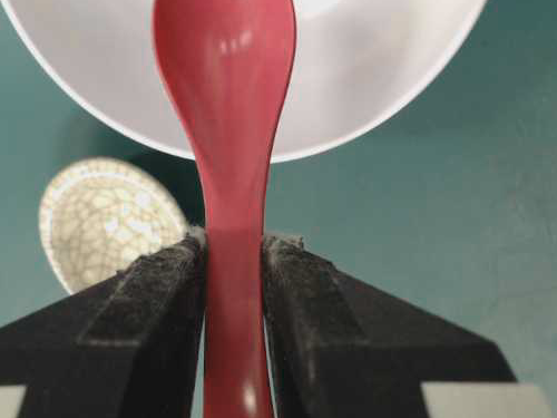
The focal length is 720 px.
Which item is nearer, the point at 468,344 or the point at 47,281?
the point at 468,344

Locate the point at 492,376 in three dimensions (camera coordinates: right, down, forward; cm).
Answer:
(2.4, 1.9, 8.2)

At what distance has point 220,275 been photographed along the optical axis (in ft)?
0.52

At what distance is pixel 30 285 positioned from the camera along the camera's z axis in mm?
334

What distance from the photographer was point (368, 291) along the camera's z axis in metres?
0.11

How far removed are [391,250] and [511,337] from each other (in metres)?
0.06

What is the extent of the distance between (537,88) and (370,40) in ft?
0.23

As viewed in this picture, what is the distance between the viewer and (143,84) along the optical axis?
237 millimetres

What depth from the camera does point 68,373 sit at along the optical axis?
0.08 metres

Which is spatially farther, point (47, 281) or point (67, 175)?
point (47, 281)

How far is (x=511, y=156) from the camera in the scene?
0.28 m

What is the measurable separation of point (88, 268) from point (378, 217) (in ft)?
0.41

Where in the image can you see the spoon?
[226,109]

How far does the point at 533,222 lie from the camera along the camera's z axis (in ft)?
0.94

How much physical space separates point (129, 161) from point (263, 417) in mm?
173

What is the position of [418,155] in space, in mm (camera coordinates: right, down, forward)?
(54, -21, 284)

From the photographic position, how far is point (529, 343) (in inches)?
12.15

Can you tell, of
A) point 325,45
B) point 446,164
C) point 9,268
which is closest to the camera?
point 325,45
